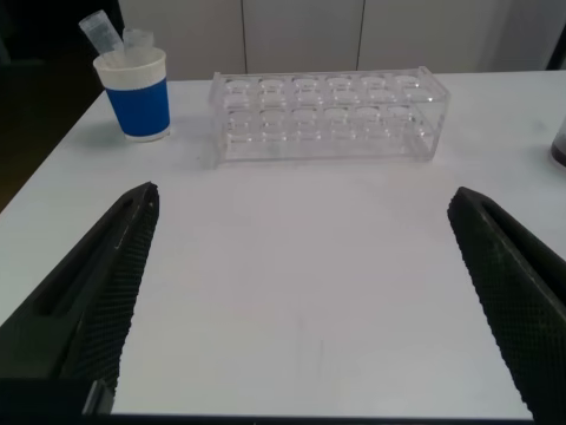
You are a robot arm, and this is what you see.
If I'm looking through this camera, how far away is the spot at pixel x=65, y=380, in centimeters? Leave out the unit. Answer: 6.1
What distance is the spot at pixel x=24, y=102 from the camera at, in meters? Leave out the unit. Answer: 2.320
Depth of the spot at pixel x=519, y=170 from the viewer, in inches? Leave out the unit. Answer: 16.0
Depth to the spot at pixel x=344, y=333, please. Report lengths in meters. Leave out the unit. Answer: 0.260
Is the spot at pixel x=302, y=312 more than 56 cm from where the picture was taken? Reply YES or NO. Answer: NO.
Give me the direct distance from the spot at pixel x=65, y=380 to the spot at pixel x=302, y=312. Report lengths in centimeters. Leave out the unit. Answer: 22.2
